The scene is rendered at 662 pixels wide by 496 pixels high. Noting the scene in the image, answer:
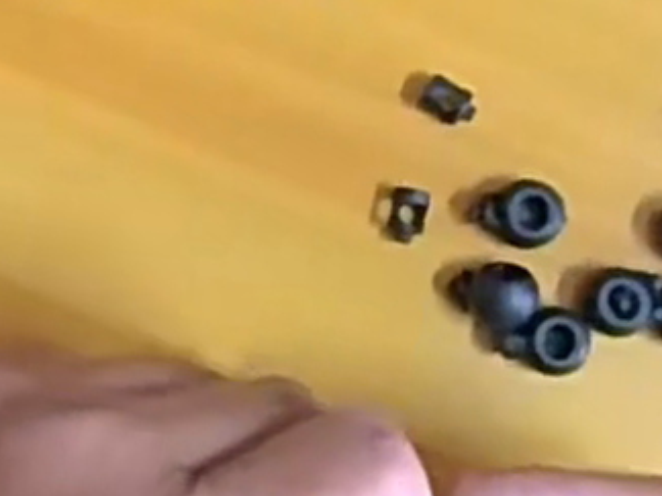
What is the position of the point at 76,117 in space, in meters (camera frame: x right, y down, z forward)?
(-0.059, -0.030, 0.357)

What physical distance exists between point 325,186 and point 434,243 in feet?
0.09

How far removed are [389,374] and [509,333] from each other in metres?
0.03

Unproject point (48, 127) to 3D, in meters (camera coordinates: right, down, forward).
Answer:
(-0.066, -0.028, 0.357)

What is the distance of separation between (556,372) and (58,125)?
0.419ft

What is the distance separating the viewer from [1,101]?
0.36m

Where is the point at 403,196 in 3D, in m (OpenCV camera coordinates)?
(0.017, -0.012, 0.357)

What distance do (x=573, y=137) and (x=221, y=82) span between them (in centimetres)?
8.3

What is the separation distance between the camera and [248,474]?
9.16 inches

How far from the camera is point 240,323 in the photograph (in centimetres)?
35.4

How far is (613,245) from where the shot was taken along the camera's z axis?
1.171ft

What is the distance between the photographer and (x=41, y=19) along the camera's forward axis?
357mm

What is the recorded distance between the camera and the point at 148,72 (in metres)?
0.36

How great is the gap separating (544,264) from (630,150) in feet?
0.11

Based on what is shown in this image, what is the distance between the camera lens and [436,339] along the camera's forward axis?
35.6 cm

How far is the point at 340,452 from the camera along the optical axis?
0.24 m

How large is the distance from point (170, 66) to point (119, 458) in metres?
0.15

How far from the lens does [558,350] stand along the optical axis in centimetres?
34.7
